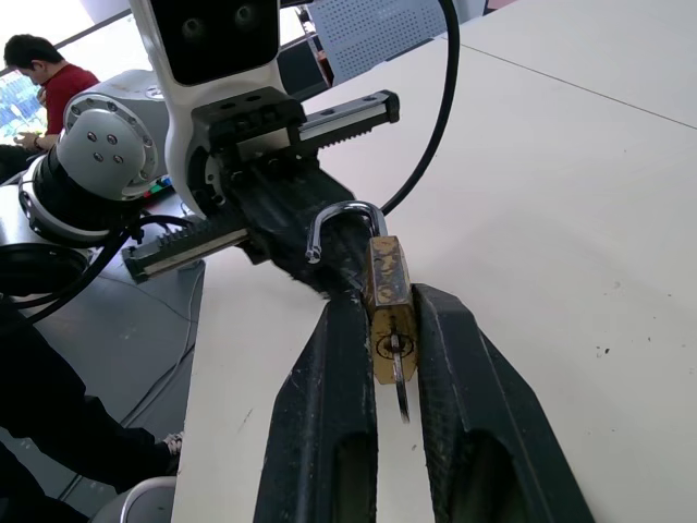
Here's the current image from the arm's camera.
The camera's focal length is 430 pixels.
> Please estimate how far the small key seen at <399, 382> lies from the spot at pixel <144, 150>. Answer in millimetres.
210 mm
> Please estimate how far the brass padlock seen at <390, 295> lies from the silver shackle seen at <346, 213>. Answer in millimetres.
35 mm
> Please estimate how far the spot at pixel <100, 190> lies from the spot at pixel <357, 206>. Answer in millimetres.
203 mm
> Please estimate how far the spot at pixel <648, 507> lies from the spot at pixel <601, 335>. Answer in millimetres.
75 mm
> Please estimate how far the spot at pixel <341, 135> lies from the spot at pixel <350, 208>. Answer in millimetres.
70 mm
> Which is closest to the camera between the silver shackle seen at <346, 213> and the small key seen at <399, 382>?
the small key
